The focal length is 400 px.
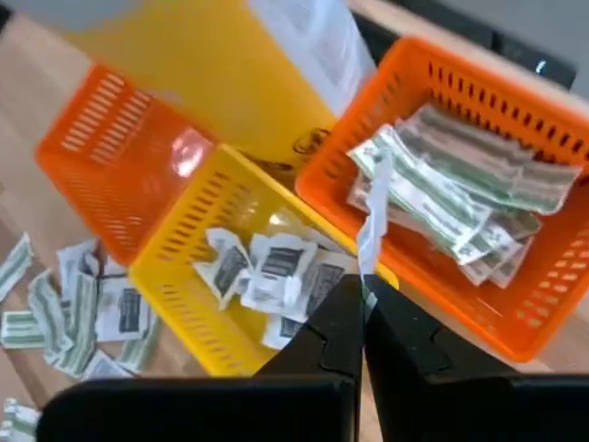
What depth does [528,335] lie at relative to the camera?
179mm

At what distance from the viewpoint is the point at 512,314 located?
212 mm

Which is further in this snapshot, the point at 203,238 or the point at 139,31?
the point at 203,238

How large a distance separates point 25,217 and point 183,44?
371mm

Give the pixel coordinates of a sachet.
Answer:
[373, 228]

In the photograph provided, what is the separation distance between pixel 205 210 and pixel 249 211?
3.4cm

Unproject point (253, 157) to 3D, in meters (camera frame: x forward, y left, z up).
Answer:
(0.257, 0.026, 0.040)

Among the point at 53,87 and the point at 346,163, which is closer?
the point at 346,163

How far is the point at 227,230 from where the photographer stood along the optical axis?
307 mm

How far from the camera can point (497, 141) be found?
8.92 inches

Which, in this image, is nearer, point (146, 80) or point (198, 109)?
point (146, 80)

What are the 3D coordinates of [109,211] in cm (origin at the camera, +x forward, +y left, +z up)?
(32.6, 14.5, 0.7)

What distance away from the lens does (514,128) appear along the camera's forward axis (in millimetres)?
215

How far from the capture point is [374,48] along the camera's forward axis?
0.893 ft

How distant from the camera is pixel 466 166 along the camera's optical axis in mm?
225

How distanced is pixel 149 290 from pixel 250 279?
0.067 m

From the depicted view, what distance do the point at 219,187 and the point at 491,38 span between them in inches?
22.37

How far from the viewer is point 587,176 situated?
8.04 inches
